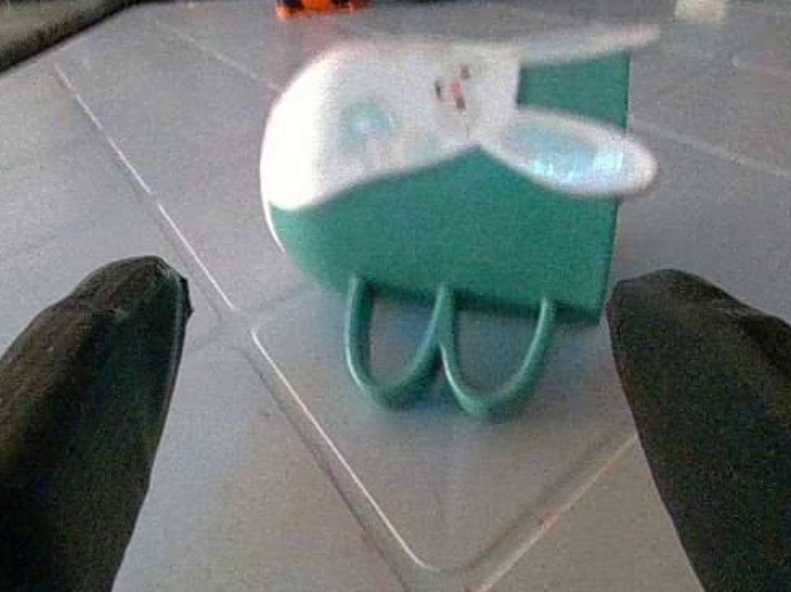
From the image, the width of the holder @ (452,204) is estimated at 9.5 cm.
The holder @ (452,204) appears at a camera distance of 16.9 cm.
